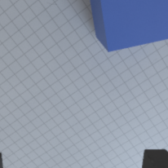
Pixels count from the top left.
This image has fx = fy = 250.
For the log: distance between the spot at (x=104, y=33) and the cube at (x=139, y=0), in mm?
The distance is about 26 mm.
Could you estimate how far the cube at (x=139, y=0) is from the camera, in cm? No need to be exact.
Somewhere near 15 cm.
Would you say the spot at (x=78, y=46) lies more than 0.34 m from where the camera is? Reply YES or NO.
NO.
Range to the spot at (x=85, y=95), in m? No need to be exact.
Looks like 0.22 m.
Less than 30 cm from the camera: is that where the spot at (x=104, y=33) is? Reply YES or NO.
YES.
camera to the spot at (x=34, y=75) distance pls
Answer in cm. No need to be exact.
Roughly 21 cm from the viewpoint.
